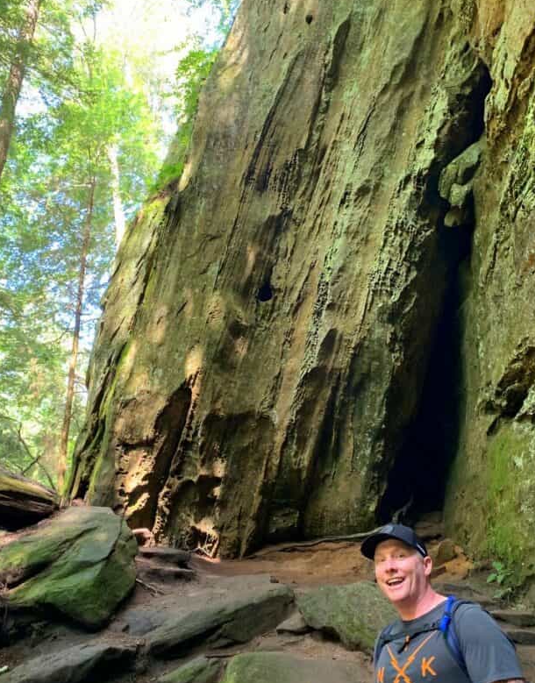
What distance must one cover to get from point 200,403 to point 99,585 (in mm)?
4452

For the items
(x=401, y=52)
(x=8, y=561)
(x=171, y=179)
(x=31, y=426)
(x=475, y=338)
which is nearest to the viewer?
(x=8, y=561)

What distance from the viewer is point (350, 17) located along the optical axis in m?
12.4

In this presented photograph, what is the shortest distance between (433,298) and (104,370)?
6.67 m

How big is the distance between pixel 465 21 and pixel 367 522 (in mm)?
8260

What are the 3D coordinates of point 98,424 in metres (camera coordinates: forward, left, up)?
(11.95, 3.34, -1.65)

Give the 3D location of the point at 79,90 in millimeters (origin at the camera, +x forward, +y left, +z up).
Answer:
(13072, 4007, 5335)

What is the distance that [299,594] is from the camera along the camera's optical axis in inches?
271

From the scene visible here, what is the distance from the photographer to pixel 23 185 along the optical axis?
2130cm

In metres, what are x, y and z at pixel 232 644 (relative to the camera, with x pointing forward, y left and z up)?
(6.04, 0.35, -3.06)

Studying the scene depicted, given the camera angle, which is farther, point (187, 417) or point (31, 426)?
point (31, 426)

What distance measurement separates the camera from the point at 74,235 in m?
21.6

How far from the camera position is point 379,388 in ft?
32.9

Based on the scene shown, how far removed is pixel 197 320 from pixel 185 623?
19.8ft

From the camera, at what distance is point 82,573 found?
6.71 m

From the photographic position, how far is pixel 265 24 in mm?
13460

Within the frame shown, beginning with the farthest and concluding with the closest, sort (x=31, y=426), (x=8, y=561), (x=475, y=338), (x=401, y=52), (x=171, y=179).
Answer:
(x=31, y=426) → (x=171, y=179) → (x=401, y=52) → (x=475, y=338) → (x=8, y=561)

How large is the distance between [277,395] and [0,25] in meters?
7.89

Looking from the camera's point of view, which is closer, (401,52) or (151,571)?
(151,571)

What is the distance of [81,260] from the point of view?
2051 cm

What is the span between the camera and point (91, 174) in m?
20.9

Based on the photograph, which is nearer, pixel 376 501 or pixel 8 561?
pixel 8 561

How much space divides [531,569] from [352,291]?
17.3 feet
